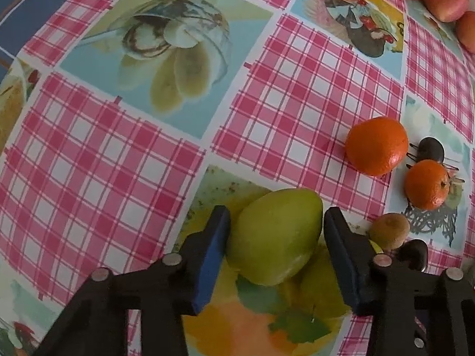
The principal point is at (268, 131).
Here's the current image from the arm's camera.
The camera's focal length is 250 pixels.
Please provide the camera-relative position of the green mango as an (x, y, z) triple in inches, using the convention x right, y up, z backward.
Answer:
(0.0, -1.5, -4.0)
